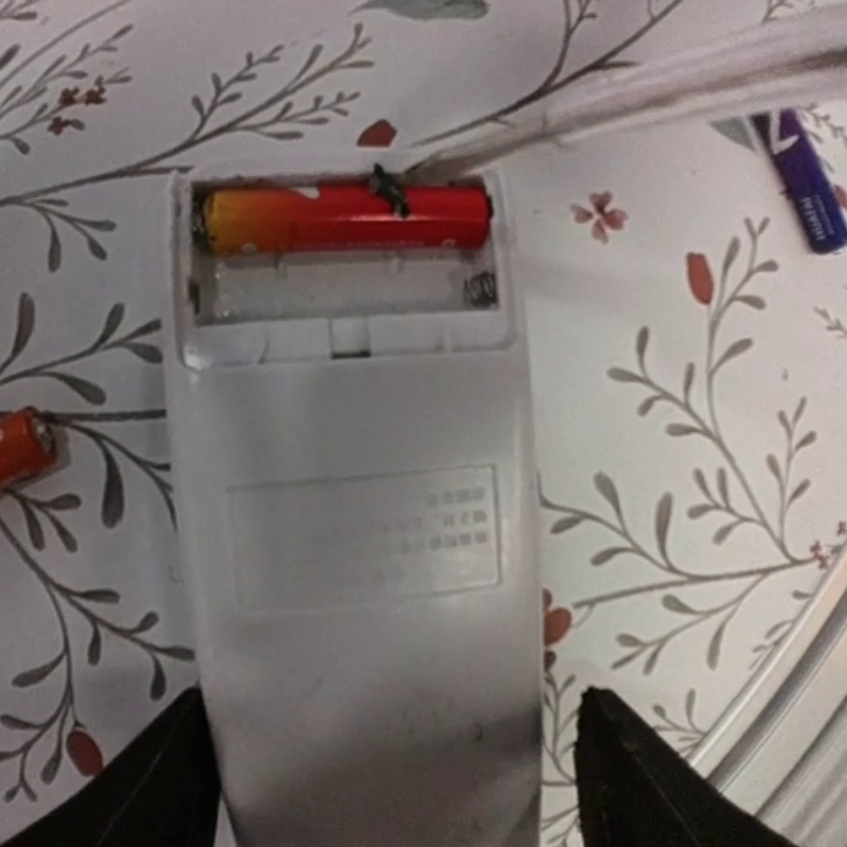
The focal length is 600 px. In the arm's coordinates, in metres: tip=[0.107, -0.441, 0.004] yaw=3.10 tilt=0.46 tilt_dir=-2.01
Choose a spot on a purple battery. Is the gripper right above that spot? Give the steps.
Purple battery: at (810, 189)
Spot straight below the gripper: (398, 720)
Gap right in the picture ≈ 0.098 m
Gap up in the picture ≈ 0.103 m
Picture right, in the arm's axes = (cos(yaw), sin(yaw)) = (cos(3.10), sin(3.10)) = (-0.999, 0.042)
Picture up, in the arm's axes = (-sin(yaw), cos(yaw)) = (-0.042, -0.999)
Move = gap right * picture right + gap up * picture up = 0.098 * (-0.999, 0.042) + 0.103 * (-0.042, -0.999) = (-0.102, -0.099) m
Goal = tip + move = (0.107, -0.441) + (-0.102, -0.099) = (0.005, -0.540) m
Length of the move = sqrt((-0.102)^2 + (-0.099)^2) = 0.142 m
Lined up (within 0.02 m)? 0.142 >= 0.02, so no
